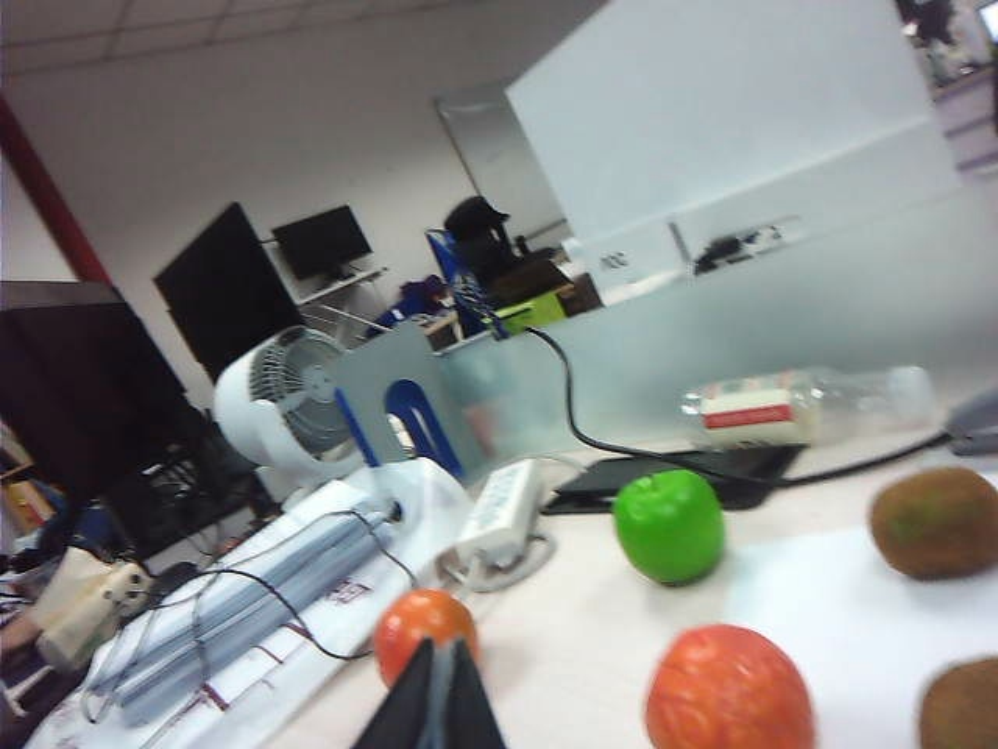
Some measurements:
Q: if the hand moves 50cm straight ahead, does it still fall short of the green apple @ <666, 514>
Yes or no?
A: no
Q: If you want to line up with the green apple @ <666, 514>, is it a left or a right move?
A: right
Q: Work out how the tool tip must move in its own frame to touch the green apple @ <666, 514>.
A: 11.3cm to the right; 26.0cm down; 30.9cm forward
